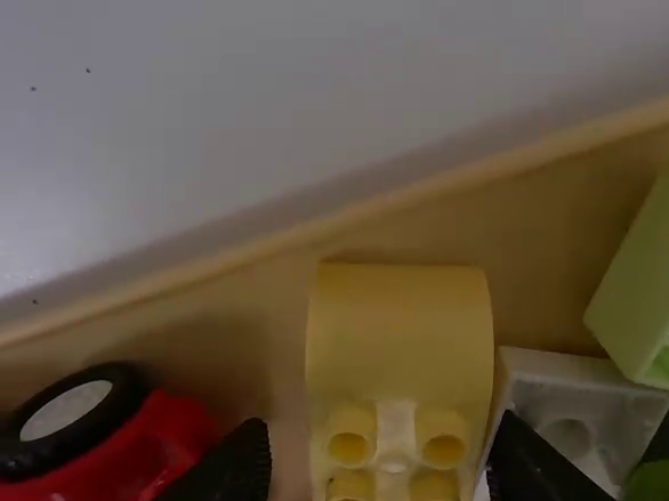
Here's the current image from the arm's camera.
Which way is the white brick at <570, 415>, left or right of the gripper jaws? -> right
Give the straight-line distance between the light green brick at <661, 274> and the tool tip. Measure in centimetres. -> 6.2 cm
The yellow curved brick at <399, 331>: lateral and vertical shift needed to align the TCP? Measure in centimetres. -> 0.4 cm to the right; 3.0 cm up
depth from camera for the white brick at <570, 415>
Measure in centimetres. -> 9.0 cm
